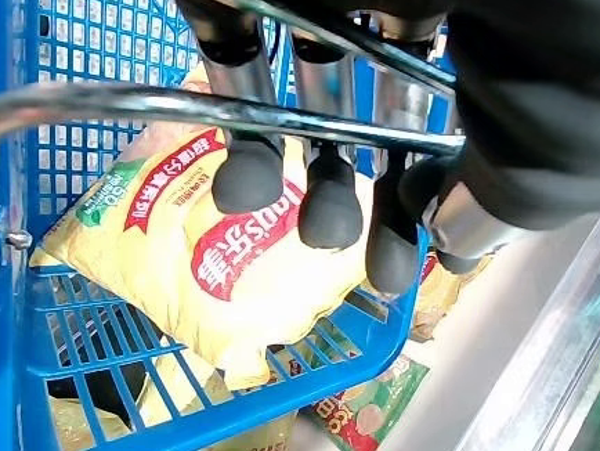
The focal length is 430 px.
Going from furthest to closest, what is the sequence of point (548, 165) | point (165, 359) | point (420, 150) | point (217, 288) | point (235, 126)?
point (165, 359)
point (217, 288)
point (420, 150)
point (235, 126)
point (548, 165)

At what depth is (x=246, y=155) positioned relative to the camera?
0.396ft

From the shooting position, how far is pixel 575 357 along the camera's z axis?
227 millimetres

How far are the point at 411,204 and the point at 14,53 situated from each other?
141mm

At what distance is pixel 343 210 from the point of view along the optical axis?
4.74 inches

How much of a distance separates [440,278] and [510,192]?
1.608 ft

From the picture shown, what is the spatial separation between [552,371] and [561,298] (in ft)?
0.14

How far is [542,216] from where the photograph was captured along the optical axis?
0.07 meters

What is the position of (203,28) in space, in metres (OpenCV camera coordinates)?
(-0.022, -0.045, 0.105)

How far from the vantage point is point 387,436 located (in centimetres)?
48.6

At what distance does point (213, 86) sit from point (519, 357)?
8.27 inches

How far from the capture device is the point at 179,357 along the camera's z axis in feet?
0.89

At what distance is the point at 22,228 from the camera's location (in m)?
0.19

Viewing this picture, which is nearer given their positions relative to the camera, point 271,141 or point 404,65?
point 404,65

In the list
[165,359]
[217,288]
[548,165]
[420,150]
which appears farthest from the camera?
[165,359]

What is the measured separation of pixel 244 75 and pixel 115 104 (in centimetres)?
5.4

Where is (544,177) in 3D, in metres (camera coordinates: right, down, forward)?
(0.036, -0.007, 0.062)

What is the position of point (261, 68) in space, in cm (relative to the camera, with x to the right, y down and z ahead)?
(-1.0, -4.1, 11.9)

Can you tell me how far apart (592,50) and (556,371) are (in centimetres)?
23.3

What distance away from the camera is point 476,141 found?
0.07 metres

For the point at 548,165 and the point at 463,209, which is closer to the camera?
the point at 548,165

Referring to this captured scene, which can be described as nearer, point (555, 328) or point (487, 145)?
point (487, 145)

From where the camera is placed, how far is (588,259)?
10.00 inches
